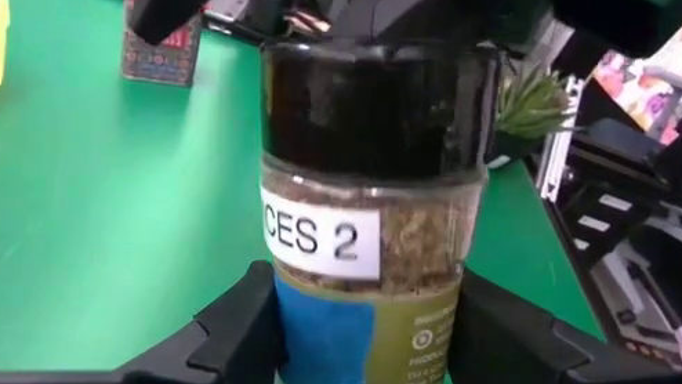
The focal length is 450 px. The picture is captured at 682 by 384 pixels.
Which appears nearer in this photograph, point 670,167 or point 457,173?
point 457,173

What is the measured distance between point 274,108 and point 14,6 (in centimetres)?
48.1

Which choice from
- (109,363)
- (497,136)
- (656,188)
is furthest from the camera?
(656,188)

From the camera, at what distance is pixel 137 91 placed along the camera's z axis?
0.383 meters

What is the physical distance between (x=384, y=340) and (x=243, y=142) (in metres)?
0.327

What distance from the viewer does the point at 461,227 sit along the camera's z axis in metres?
0.079

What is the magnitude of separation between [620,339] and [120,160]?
1.379 ft

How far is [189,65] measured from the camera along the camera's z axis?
0.405 metres

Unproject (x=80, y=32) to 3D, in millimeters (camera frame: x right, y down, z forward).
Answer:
(-253, -155, 422)

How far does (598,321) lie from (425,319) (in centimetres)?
37.2

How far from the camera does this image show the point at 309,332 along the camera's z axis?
81 millimetres

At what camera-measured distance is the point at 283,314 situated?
0.281ft

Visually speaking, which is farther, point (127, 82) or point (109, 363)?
point (127, 82)

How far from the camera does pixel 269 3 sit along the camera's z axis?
0.520 m

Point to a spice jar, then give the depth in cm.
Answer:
(366, 232), 7.2 cm

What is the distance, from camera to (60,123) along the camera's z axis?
319 millimetres

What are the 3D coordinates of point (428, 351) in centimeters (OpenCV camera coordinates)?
(1.6, 3.0, 8.4)

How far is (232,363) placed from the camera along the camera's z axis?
0.061 metres
